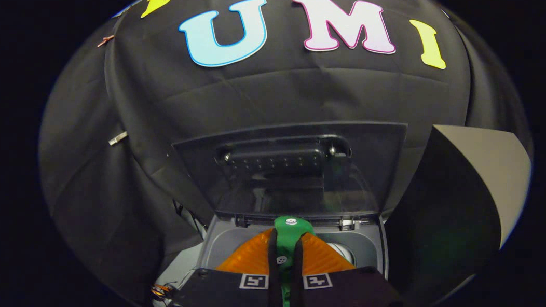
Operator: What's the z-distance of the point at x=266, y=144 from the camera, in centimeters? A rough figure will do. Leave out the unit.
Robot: 23
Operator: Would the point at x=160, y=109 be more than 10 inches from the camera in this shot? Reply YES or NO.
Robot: YES
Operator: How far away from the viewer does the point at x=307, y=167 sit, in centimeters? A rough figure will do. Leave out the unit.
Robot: 23
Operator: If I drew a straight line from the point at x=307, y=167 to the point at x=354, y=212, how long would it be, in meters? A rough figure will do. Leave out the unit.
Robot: 0.16
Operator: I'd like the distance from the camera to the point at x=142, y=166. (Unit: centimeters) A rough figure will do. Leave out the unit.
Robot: 71
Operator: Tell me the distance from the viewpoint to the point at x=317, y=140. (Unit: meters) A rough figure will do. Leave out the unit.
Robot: 0.21
